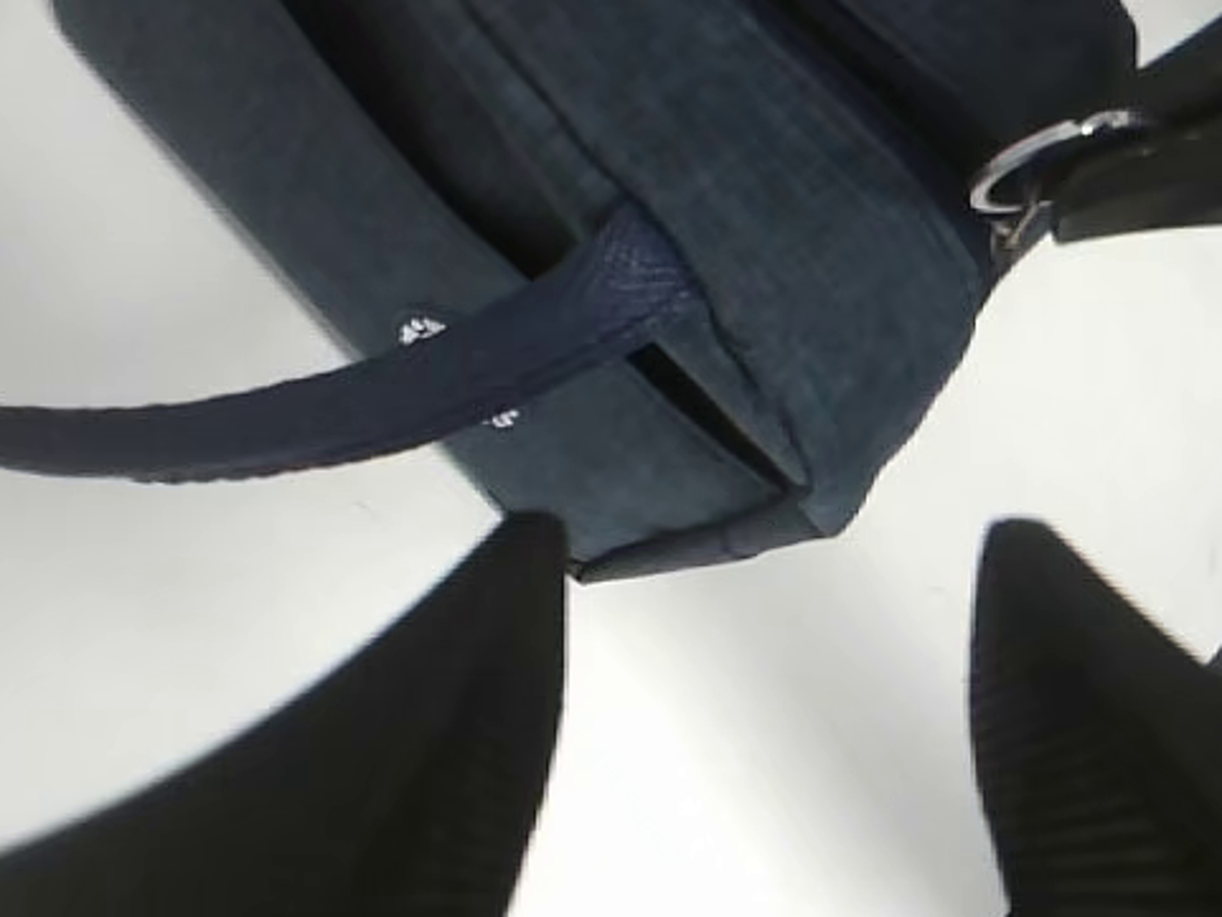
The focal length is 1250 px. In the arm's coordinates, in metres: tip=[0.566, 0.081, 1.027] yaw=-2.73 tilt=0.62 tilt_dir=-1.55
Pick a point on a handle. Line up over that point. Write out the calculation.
Handle: pixel (623, 285)
Spot straight below the gripper: (521, 571)
Offset right in the image: about -0.007 m, ignoring height (the point only appears right of the landing spot because of the viewpoint)
Offset up in the image: about 0.046 m
Image right, in the arm's axes = (cos(yaw), sin(yaw)) = (cos(-2.73), sin(-2.73)) = (-0.916, -0.400)
Image up, in the arm's axes = (-sin(yaw), cos(yaw)) = (0.400, -0.916)
Move = offset right * image right + offset up * image up = -0.007 * (-0.916, -0.400) + 0.046 * (0.400, -0.916) = (0.025, -0.039) m
Target = tip + move = (0.566, 0.081) + (0.025, -0.039) = (0.591, 0.042) m
Distance to move = sqrt(0.025^2 + (-0.039)^2) = 0.046 m
Lined up already (within 0.02 m)? 0.046 >= 0.02, so no
